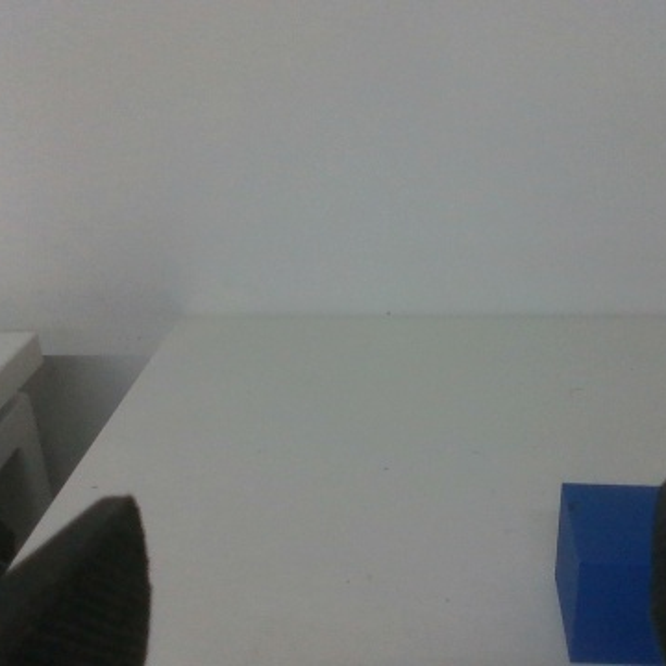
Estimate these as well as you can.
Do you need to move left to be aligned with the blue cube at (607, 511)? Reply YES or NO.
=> NO
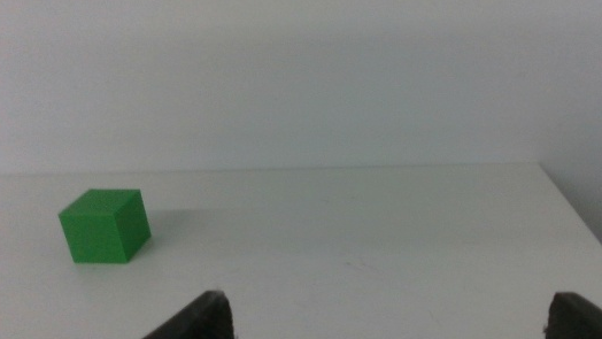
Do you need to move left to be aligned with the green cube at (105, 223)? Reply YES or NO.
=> YES
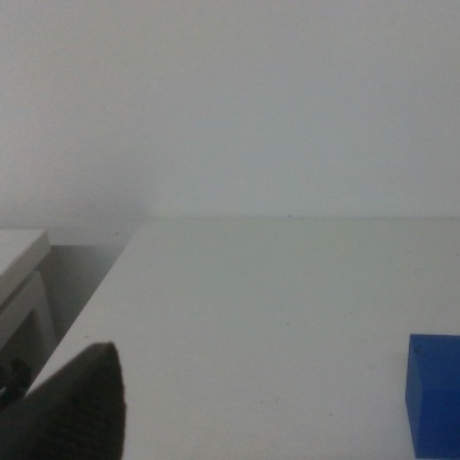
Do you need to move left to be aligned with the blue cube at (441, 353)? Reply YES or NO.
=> NO
